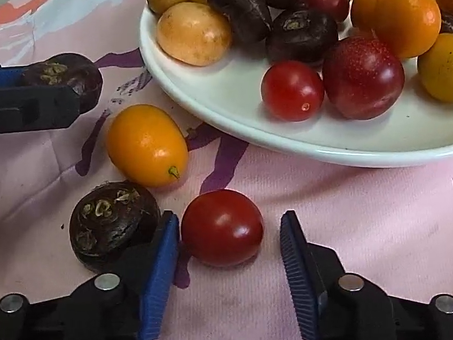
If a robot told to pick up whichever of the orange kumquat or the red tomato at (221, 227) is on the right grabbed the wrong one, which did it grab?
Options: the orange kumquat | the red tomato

the orange kumquat

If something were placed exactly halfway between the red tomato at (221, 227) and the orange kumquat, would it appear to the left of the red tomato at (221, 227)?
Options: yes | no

yes

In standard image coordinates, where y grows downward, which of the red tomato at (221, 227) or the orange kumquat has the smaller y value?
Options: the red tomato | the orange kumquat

the orange kumquat

